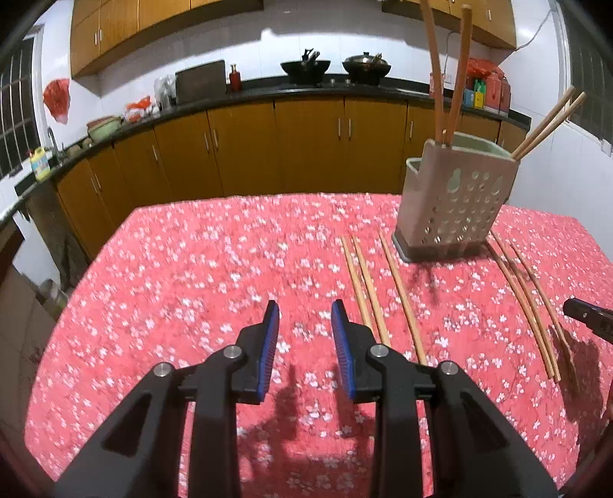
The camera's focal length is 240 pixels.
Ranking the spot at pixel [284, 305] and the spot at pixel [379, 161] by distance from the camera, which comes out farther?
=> spot at pixel [379, 161]
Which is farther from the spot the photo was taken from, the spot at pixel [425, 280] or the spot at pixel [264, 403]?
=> spot at pixel [425, 280]
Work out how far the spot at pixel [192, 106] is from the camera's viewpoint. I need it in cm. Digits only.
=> 104.5
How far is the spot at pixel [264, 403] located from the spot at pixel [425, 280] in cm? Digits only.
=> 20.2
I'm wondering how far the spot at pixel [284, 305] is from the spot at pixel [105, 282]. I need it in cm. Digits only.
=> 26.3
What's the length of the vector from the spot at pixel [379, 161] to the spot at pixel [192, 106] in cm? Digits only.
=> 115.6
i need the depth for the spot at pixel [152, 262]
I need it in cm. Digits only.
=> 27.0
